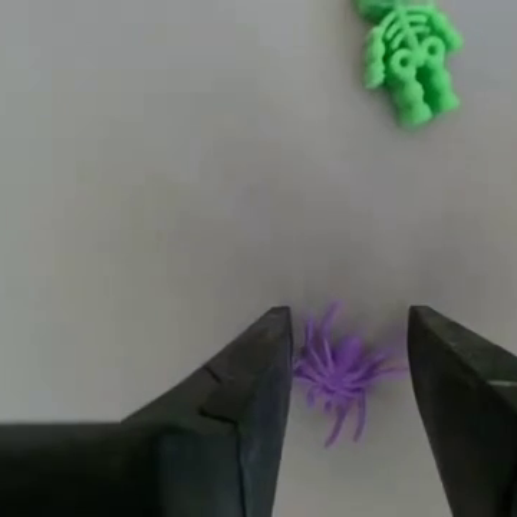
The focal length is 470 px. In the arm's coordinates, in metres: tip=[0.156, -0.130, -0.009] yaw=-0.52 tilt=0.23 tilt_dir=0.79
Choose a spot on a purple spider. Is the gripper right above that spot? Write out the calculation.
Purple spider: pixel (341, 372)
Spot straight below the gripper: (345, 334)
Error right in the picture ≈ -0.001 m
Error up in the picture ≈ -0.010 m
Picture right, in the arm's axes = (cos(yaw), sin(yaw)) = (cos(-0.52), sin(-0.52)) = (0.868, -0.497)
Picture up, in the arm's axes = (-sin(yaw), cos(yaw)) = (0.497, 0.868)
Move = error right × picture right + error up × picture up = -0.001 × (0.868, -0.497) + (-0.010) × (0.497, 0.868) = (-0.006, -0.008) m
New position = tip + move = (0.156, -0.130) + (-0.006, -0.008) = (0.150, -0.138) m
Length of the move = √((-0.006)² + (-0.008)²) = 0.010 m
Lined up (within 0.02 m)? 0.010 < 0.02, so yes
